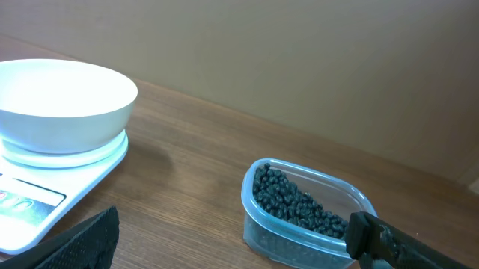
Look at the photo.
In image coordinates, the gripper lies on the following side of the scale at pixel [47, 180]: right.
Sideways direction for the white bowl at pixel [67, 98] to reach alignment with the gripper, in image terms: right.
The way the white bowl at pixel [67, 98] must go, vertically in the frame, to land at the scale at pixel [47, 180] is down.
